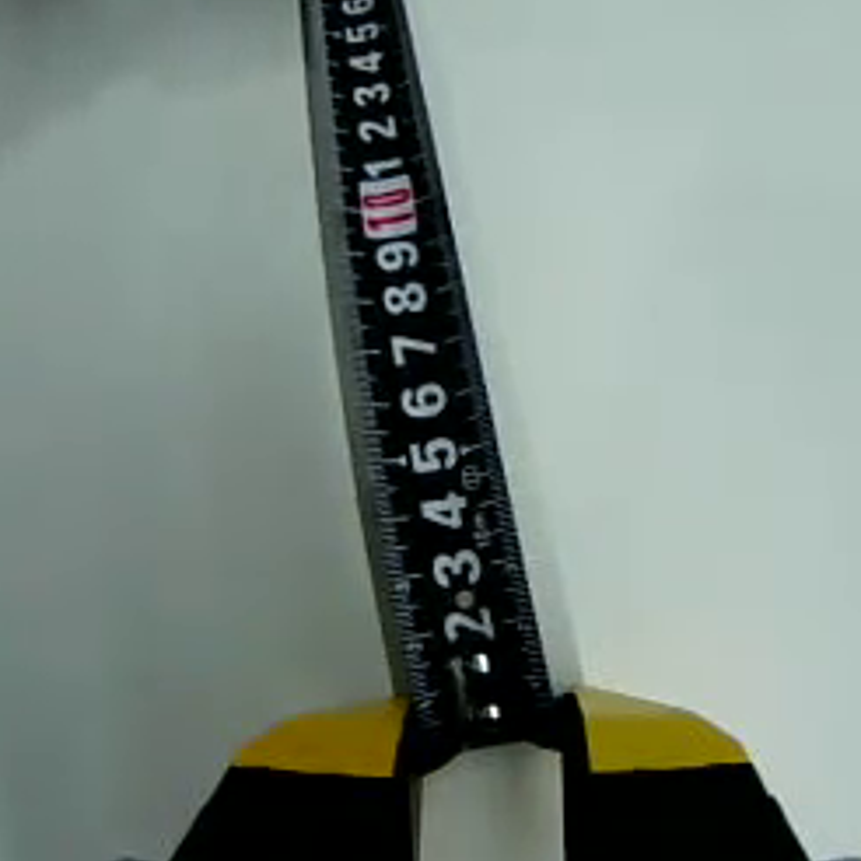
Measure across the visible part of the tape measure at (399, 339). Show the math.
Real span ≈ 2.5 cm
Edge pixels: (339, 353), (469, 325)
Span in the image = √((469 − 339)² + (353 − 325)²) = 133 px
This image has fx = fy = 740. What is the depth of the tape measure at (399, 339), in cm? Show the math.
Depth = focal length × real span ÷ span in the image = 740 × 2.5 ÷ 133 = 13.9 cm
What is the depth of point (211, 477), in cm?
14.2
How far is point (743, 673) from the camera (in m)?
0.128
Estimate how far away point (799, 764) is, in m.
0.121
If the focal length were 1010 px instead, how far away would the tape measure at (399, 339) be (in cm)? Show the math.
Depth = focal length × real span ÷ span in the image = 1010 × 2.5 ÷ 133 = 19.0 cm
